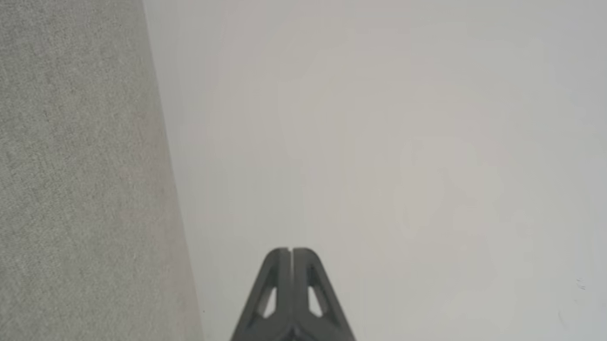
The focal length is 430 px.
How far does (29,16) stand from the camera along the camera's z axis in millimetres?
196

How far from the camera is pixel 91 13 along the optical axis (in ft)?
0.839

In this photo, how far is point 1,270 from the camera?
0.170 metres

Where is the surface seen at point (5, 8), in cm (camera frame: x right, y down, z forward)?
(-13.0, -7.1, 18.1)

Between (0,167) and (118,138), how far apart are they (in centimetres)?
10.9

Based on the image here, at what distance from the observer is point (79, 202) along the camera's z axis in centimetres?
22.9

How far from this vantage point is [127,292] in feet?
0.922

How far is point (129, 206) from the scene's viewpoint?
291mm

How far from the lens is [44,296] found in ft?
0.642

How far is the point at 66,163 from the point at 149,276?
135mm

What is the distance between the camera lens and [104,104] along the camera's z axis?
10.37 inches

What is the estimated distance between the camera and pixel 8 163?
17.7cm

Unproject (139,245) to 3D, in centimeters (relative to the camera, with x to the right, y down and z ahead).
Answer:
(-12.1, 5.6, 30.5)

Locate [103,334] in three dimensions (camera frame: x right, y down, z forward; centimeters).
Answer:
(-12.2, 10.1, 24.7)
